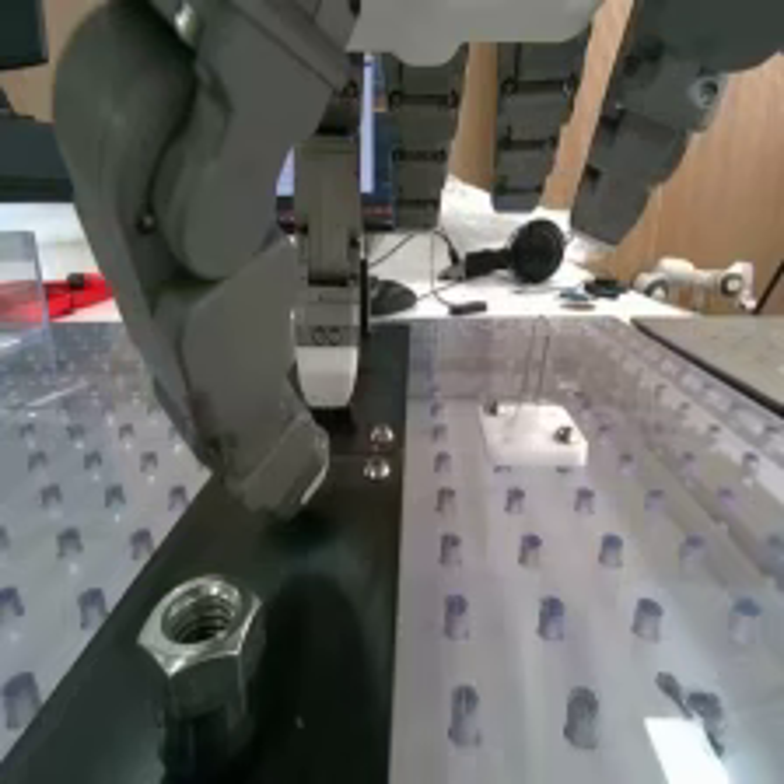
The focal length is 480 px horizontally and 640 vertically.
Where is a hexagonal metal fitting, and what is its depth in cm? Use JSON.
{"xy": [208, 656], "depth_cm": 7.8}
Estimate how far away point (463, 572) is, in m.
0.14
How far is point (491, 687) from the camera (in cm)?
10.5
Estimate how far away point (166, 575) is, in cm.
12.5
